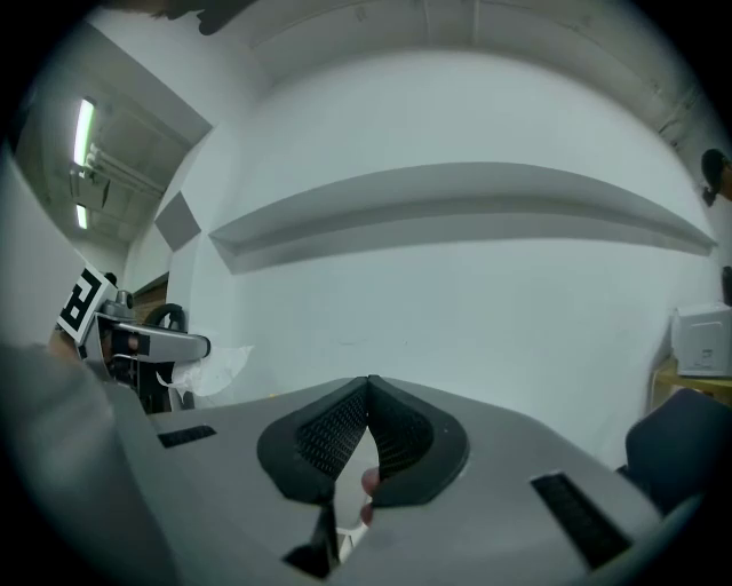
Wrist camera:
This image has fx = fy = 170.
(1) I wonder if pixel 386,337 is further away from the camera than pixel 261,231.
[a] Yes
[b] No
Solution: [b]
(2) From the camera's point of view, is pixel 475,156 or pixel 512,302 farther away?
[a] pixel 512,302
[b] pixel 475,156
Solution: [a]
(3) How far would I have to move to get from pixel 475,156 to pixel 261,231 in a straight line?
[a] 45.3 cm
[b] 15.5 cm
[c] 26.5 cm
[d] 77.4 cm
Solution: [d]
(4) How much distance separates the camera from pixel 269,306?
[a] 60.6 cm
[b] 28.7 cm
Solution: [a]
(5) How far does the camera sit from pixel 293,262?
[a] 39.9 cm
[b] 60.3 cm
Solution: [b]
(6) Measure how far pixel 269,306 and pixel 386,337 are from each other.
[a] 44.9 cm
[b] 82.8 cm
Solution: [a]
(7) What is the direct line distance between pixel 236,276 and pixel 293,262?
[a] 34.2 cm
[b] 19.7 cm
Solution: [a]
